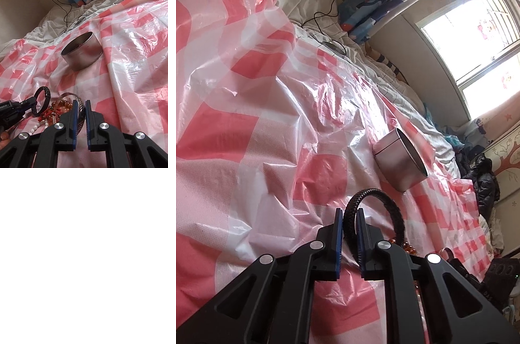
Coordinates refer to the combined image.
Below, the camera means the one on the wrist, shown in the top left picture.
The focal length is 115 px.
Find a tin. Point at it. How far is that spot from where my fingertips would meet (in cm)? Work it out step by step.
Where the fingertips would meet: pixel (82, 108), depth ≈ 12.9 cm
Tin: pixel (83, 51), depth ≈ 25.2 cm
Ahead = object depth - fingertip depth = 25.2 - 12.9 = 12.3 cm
Right of the fingertips ≈ 0.3 cm
Down from the fingertips ≈ -9.1 cm
Distance = √(ahead² + right² + down²) = √(12.3² + 0.3² + (-9.1)²) = 15.3 cm
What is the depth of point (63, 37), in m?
0.70
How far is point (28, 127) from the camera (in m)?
0.22
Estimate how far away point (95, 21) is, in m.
0.44
